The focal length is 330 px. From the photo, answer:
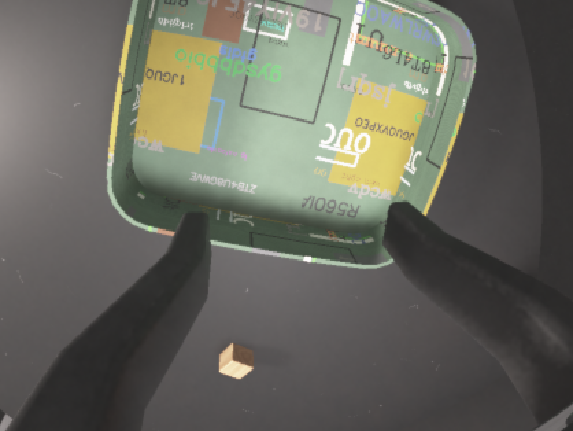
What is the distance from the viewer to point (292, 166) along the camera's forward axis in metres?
0.251

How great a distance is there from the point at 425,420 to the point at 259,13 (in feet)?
2.218

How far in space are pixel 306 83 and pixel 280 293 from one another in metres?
0.189

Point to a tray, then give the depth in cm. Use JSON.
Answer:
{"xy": [281, 100], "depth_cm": 22.7}

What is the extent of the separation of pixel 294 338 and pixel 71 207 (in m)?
0.254

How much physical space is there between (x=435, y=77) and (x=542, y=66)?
1.363 m

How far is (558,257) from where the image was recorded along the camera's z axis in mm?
1597

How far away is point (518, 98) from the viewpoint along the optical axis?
0.837 ft

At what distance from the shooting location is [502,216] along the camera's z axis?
314 millimetres

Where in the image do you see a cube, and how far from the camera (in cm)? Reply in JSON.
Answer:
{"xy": [236, 361], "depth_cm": 31.8}

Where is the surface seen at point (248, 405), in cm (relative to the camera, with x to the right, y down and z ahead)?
(-4.1, 26.0, 40.6)

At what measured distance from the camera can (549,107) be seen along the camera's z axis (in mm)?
1131

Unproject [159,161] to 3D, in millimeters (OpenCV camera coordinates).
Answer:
(-95, -39, 235)

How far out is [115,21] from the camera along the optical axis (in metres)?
0.184

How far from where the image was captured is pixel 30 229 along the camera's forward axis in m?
0.250

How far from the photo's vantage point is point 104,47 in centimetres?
19.1
